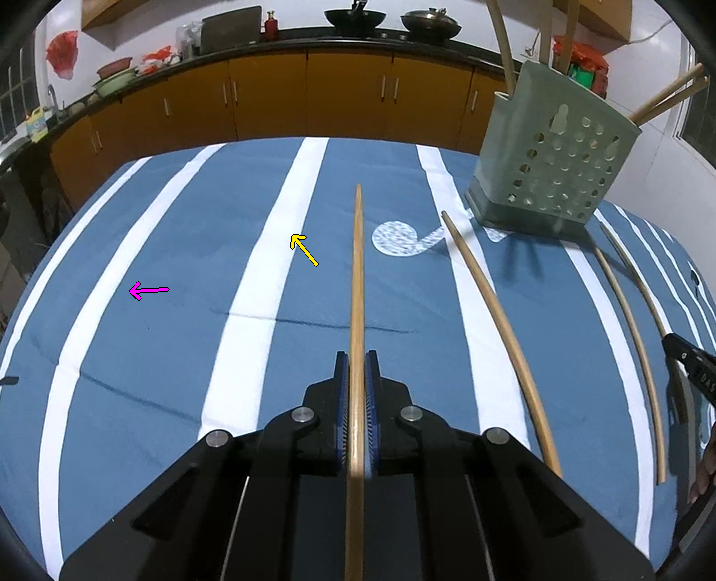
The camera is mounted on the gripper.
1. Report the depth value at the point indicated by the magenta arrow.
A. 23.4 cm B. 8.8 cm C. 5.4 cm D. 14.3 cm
D. 14.3 cm
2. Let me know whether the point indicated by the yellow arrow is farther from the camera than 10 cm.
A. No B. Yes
B. Yes
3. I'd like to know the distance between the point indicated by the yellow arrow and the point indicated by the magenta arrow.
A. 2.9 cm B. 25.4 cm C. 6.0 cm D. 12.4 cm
D. 12.4 cm
